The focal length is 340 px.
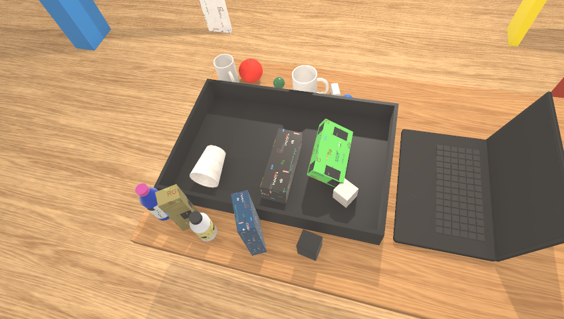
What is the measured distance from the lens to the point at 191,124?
3.343 ft

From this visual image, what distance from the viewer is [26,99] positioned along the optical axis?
2.359 m

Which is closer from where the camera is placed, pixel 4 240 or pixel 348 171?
pixel 348 171

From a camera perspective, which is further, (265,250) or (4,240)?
(4,240)

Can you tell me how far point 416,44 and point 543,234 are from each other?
190.3 cm

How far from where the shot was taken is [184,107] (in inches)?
85.81

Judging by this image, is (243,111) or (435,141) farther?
(243,111)

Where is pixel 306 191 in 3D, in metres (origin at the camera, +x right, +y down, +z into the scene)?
(0.069, 0.087, 0.926)

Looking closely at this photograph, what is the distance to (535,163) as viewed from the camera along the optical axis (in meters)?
0.741

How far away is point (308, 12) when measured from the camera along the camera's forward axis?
2563 millimetres

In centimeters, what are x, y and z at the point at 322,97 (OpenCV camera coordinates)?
(12.1, -18.7, 100.8)

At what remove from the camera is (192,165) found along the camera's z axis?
100.5 centimetres

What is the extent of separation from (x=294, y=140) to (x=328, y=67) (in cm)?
146.2

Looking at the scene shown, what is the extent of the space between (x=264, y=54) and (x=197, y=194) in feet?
5.647

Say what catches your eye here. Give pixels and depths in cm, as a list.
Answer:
- box [175, 205]: 78.5 cm
- block [345, 193]: 86.3 cm
- mug [306, 76]: 106.9 cm
- bottle [150, 201]: 83.2 cm

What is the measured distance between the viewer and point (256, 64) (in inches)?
43.65

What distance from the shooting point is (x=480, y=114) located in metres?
1.007

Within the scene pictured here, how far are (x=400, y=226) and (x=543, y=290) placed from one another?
1.071 feet
